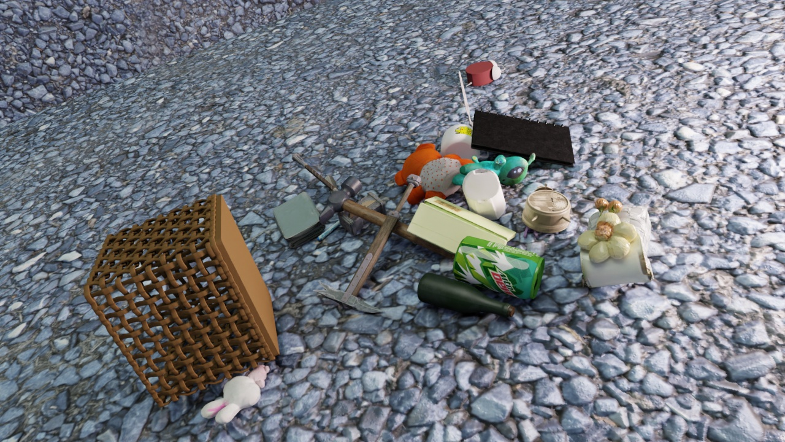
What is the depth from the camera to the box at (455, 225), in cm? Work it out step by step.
Opposite edges: (418, 205), (506, 244)
Physical span across the view ≈ 18.8 cm
Apparent span = √((506 - 418)² + (244 - 205)²) = 96 px
Focal length ≈ 560 px
Distance from the camera = focal length · physical span / apparent span = 560 · 18.8 / 96 = 109.7 cm
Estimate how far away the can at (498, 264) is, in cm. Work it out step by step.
Opposite edges: (454, 255), (541, 280)
Physical span across the view ≈ 15.9 cm
Apparent span = √((541 - 454)² + (280 - 255)²) = 91 px
Distance from the camera = focal length · physical span / apparent span = 560 · 15.9 / 91 = 97.8 cm
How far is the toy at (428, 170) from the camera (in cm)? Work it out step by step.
Opposite edges: (434, 145), (408, 202)
Physical span across the view ≈ 14.3 cm
Apparent span = √((434 - 408)² + (202 - 145)²) = 63 px
Distance from the camera = focal length · physical span / apparent span = 560 · 14.3 / 63 = 127.1 cm
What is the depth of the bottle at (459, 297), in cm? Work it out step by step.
Opposite edges: (418, 284), (514, 313)
Physical span across the view ≈ 17.5 cm
Apparent span = √((514 - 418)² + (313 - 284)²) = 100 px
Distance from the camera = focal length · physical span / apparent span = 560 · 17.5 / 100 = 98.0 cm
